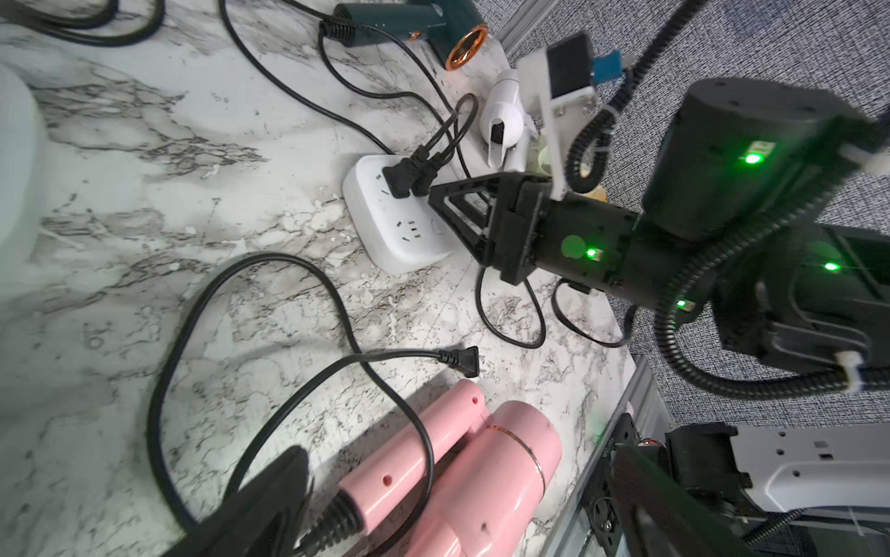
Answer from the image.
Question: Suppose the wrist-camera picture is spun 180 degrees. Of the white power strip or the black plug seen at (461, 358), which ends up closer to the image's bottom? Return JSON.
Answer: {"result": "the white power strip"}

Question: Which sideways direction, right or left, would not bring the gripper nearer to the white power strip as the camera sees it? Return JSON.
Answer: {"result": "right"}

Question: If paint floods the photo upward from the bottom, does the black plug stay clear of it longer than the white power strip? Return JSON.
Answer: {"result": "no"}

